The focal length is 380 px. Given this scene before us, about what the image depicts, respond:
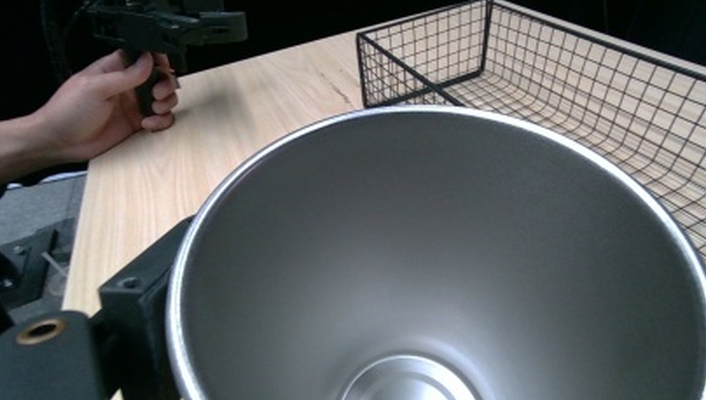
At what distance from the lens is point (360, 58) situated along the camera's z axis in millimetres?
356

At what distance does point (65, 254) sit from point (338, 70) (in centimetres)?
125.6

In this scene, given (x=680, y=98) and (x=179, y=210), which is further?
(x=680, y=98)

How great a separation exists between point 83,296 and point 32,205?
5.341ft

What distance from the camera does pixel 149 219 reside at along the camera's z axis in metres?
0.304

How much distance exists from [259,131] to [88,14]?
16.6 centimetres

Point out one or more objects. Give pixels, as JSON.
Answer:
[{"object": "basket", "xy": [556, 84]}]

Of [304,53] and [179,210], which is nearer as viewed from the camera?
[179,210]

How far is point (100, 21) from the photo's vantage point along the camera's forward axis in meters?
0.321

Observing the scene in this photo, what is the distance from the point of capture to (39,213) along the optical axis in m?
1.443

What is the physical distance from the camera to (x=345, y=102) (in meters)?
0.407

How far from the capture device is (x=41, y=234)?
1.293 m

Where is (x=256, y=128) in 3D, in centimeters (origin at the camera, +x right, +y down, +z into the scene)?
(-9.8, -7.3, 38.8)

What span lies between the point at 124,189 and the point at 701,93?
0.532 metres

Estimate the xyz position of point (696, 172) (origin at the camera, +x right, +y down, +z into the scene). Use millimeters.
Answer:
(251, -21, 271)

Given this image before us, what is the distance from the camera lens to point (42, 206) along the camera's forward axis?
1.472 m

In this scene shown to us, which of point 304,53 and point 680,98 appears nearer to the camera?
point 680,98

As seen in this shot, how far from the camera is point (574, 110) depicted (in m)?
0.348
